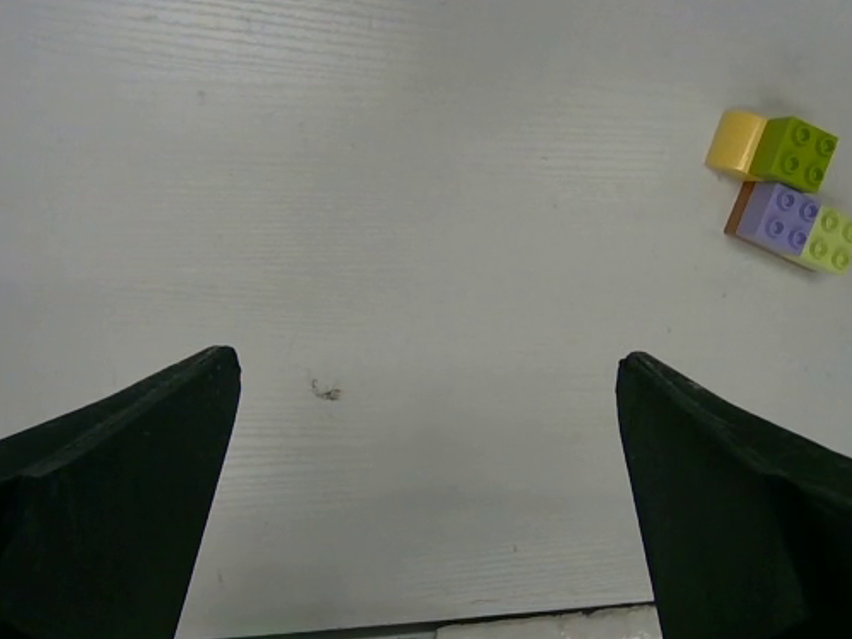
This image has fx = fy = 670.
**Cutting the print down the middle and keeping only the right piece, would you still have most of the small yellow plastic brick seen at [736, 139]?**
yes

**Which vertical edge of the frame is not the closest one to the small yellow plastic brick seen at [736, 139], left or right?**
left

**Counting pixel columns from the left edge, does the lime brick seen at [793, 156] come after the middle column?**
yes

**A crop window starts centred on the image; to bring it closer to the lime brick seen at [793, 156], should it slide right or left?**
right

